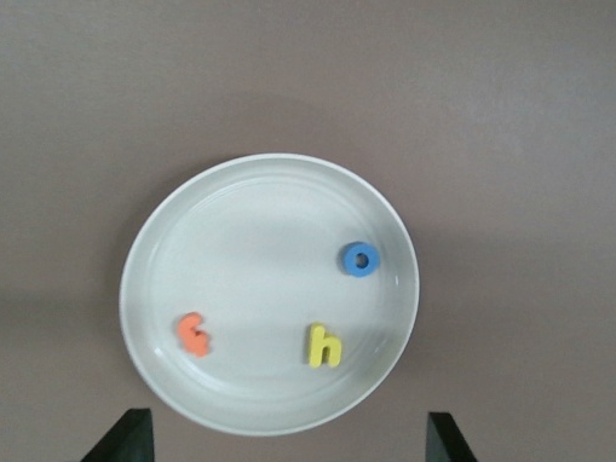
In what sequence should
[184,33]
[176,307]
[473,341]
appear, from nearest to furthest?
[184,33]
[176,307]
[473,341]

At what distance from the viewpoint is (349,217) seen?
1.057 feet

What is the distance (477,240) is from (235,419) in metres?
0.223

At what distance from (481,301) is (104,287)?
0.912 feet

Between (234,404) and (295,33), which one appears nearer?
(295,33)

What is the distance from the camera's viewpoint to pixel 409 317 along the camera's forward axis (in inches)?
13.02

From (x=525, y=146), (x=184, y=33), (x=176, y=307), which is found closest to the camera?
(x=184, y=33)

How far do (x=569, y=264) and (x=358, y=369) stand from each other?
194mm

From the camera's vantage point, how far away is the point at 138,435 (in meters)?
0.137

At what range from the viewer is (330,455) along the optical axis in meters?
0.370

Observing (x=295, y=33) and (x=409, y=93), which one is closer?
(x=295, y=33)

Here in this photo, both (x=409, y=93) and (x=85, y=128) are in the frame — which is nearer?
(x=85, y=128)

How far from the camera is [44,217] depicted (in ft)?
0.977

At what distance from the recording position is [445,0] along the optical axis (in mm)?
314

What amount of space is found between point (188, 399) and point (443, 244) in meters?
0.215

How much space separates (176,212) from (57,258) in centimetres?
8.5

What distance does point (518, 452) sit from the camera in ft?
1.321

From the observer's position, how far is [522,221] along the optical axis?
357 millimetres

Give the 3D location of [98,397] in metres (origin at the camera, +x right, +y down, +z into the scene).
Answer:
(-0.147, 0.117, 0.327)

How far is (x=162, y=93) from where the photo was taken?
295 mm

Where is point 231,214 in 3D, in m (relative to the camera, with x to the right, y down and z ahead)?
(-0.050, -0.010, 0.311)

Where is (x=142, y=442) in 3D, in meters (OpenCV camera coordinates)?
(-0.051, 0.064, 0.141)

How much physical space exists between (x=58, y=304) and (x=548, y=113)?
370 millimetres
